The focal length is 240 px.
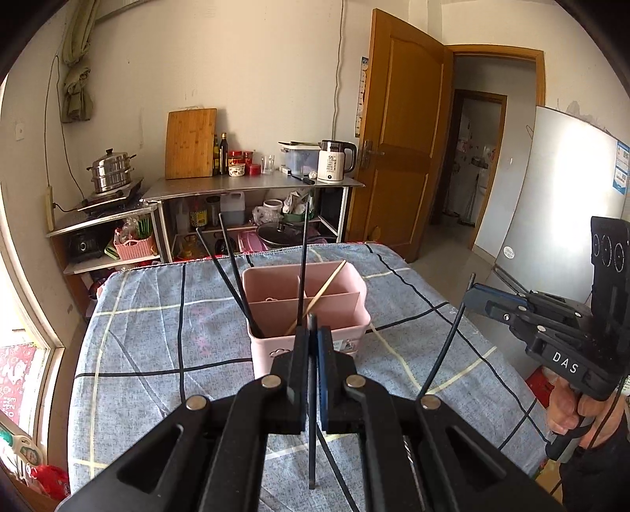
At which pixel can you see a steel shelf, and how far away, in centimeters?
(251, 185), 115.5 centimeters

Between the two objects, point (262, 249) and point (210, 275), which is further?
point (262, 249)

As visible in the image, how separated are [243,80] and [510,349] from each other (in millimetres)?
2053

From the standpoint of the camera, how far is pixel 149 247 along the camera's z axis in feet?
3.343

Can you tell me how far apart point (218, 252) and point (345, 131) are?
4.134 feet

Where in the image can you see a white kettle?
[334, 162]

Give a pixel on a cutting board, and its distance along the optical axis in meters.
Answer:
(190, 144), 1.172 meters

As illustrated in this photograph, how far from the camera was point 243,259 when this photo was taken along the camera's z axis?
1.874ft

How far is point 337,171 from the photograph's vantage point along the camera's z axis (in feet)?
4.021

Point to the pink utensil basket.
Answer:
(302, 311)

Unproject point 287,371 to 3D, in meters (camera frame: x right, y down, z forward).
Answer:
(-0.009, 0.038, 0.087)

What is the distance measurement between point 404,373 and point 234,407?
34.3 centimetres

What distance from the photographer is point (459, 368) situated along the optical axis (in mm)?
339

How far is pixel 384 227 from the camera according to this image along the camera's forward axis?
1.720 m

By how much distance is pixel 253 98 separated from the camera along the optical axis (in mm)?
1208

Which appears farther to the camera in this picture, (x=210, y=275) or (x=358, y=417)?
(x=210, y=275)

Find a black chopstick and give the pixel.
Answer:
(312, 414)

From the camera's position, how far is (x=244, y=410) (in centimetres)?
6.4

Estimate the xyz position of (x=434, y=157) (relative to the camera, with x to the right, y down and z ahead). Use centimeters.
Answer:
(94.3, -86.5, 153.5)

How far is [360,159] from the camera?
1.345m

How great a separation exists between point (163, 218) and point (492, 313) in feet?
4.097

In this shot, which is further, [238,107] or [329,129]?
[329,129]
